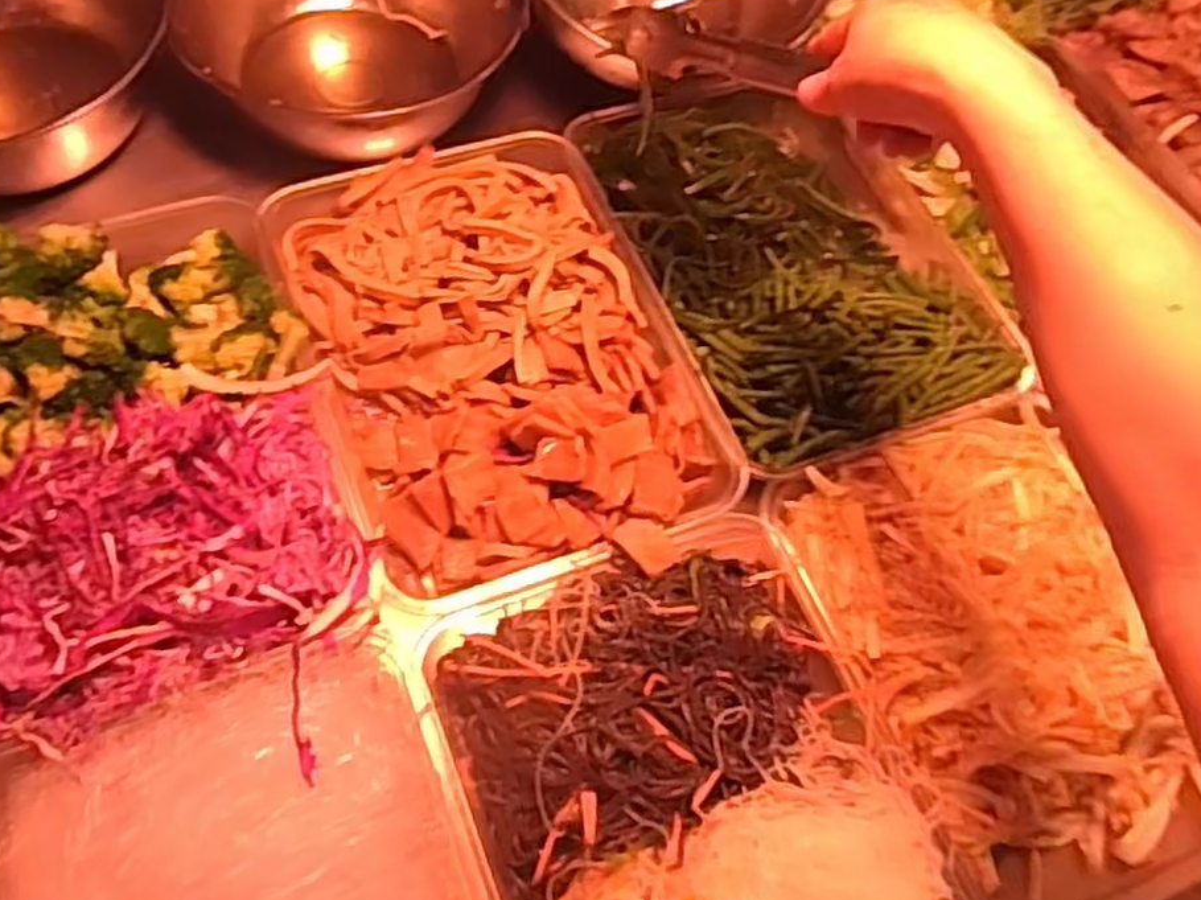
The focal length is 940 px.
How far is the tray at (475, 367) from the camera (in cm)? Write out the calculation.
Endpoints: (426, 153), (568, 556)
Actual size ≈ 31.0 cm
Size in the image = √((568 − 426)² + (556 − 153)²) = 427 px
Depth = focal length × actual size ÷ size in the image = 940 × 31.0 ÷ 427 = 68.2 cm
